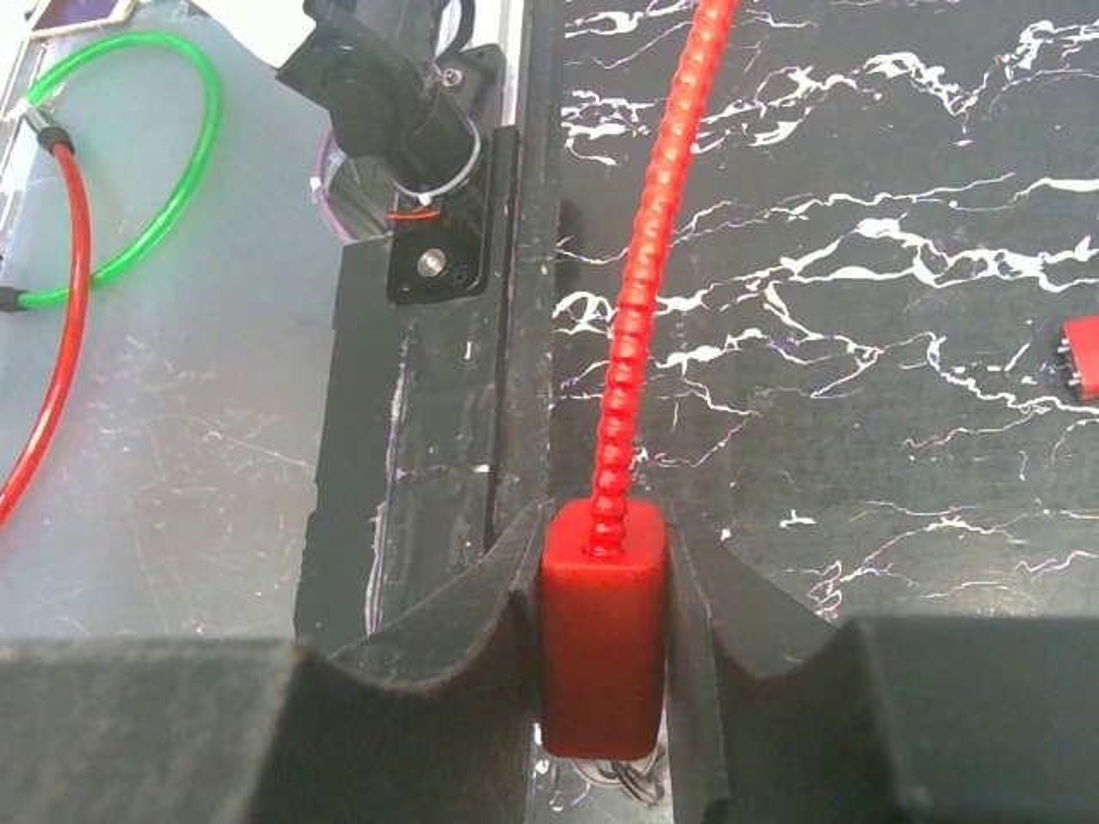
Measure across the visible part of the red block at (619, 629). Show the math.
Real size ≈ 1.7 cm
Edges: (542, 628), (662, 631)
Size in pixels = sqrt((662 - 542)^2 + (631 - 628)^2) = 120 px
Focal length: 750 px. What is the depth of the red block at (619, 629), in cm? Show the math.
Depth = focal length * real size / size in pixels = 750 * 1.7 / 120 = 10.6 cm
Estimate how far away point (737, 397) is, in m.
0.384
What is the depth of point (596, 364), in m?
0.418
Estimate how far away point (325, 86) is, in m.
0.389
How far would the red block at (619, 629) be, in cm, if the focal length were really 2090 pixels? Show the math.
Depth = focal length * real size / size in pixels = 2090 * 1.7 / 120 = 29.6 cm
